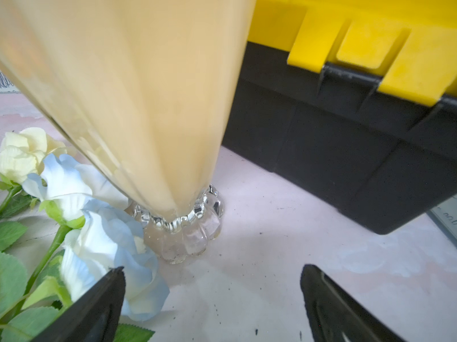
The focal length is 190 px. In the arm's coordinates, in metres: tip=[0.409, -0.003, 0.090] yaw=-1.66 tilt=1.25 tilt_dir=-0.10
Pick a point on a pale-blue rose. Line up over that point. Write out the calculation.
Pale-blue rose: pixel (105, 246)
Spot straight below the gripper: (210, 310)
Offset right in the image ~ -0.066 m
Offset up in the image ~ 0.019 m
Image right, in the arm's axes = (cos(yaw), sin(yaw)) = (cos(-1.66), sin(-1.66)) = (-0.089, -0.996)
Image up, in the arm's axes = (-sin(yaw), cos(yaw)) = (0.996, -0.089)
Move = offset right * image right + offset up * image up = -0.066 * (-0.089, -0.996) + 0.019 * (0.996, -0.089) = (0.025, 0.064) m
Goal = tip + move = (0.409, -0.003) + (0.025, 0.064) = (0.434, 0.061) m
Length of the move = sqrt(0.025**2 + 0.064**2) = 0.069 m
Lined up to begin with (within 0.02 m)? 0.069 >= 0.02, so no
